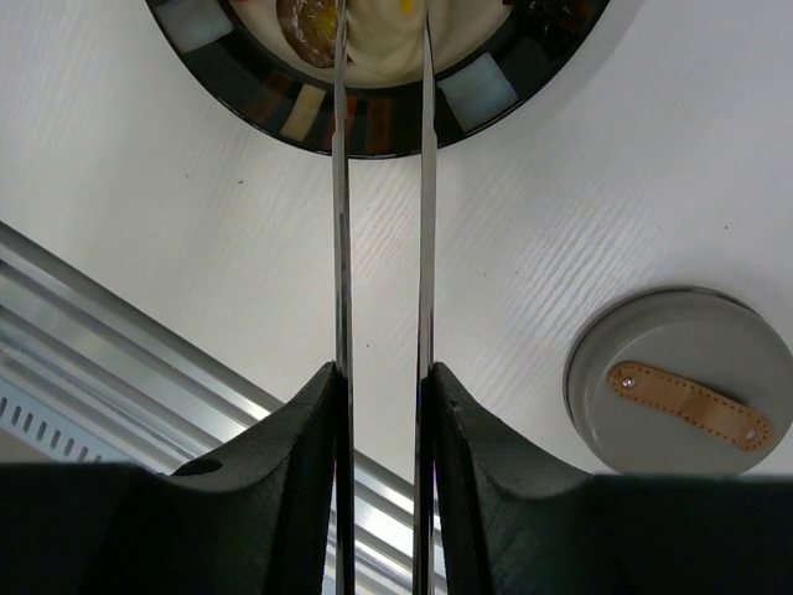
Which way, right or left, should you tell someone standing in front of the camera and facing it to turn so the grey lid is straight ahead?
left
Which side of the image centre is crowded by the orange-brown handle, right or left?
right
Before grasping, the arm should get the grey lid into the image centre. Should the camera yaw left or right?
right
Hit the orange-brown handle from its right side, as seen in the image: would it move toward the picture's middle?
yes
